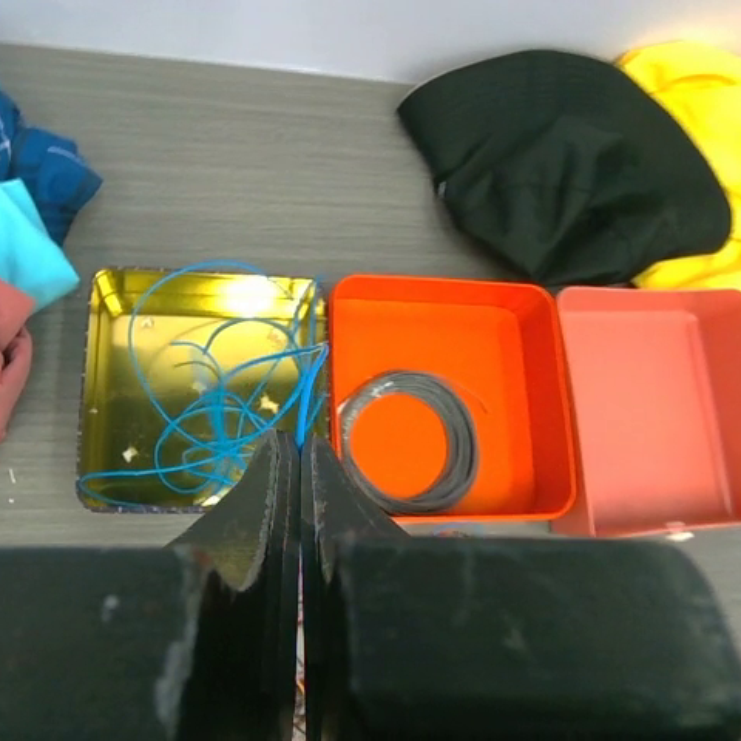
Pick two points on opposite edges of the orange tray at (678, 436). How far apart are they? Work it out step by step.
Actual size ≈ 20.3 cm
Edge pixels: (675, 529), (680, 293)
Size in the image = √((680 - 675)² + (529 - 293)²) = 236 px
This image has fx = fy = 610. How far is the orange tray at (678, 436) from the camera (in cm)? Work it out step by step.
Distance from the camera = focal length × actual size / size in the image = 610 × 20.3 / 236 = 52.5 cm
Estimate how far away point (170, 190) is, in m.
0.51
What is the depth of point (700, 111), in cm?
54.0
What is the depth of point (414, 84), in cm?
57.7
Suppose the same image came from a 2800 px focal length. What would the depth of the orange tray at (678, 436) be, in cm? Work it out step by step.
Distance from the camera = focal length × actual size / size in the image = 2800 × 20.3 / 236 = 240.8 cm
